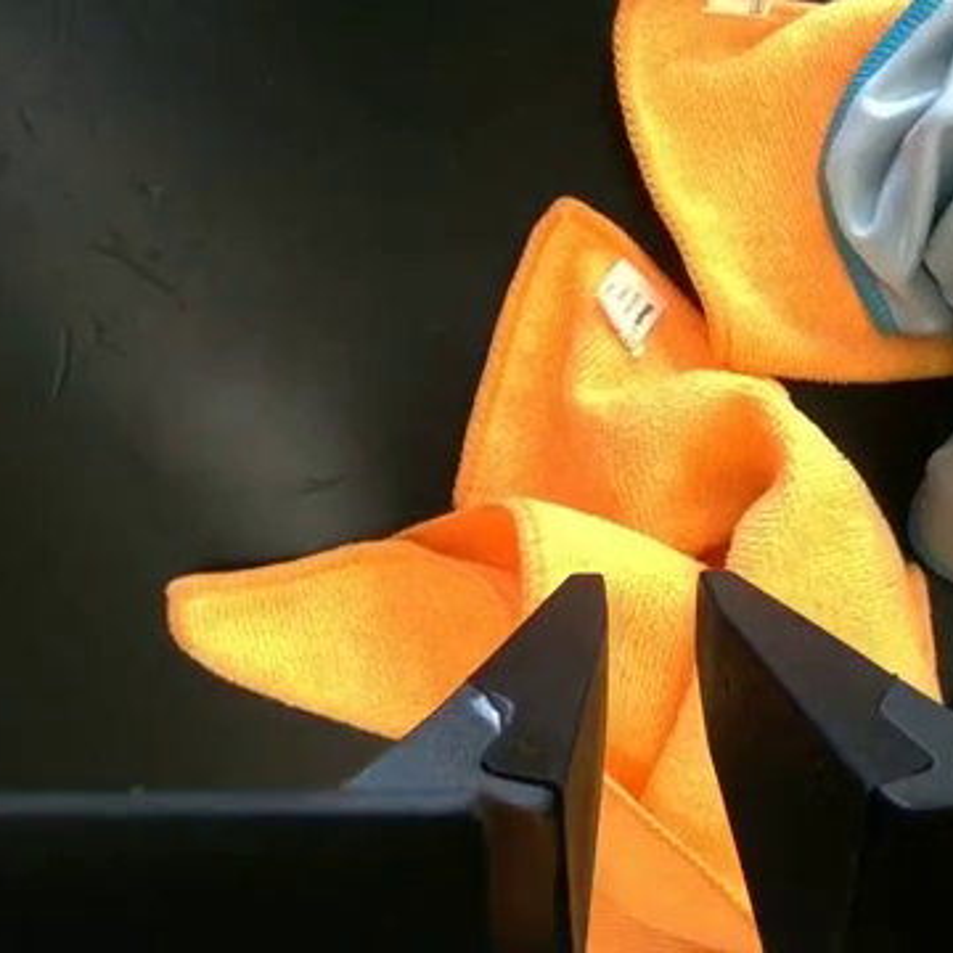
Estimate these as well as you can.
> If this photo were mirrored left to right, would the part of the orange microfiber cloth near (655, 472) end up on the right half?
no
> Stitching this image onto the left end of a panorama, would the orange microfiber cloth near (655, 472) sit nearer the stitch line than the far edge?
yes
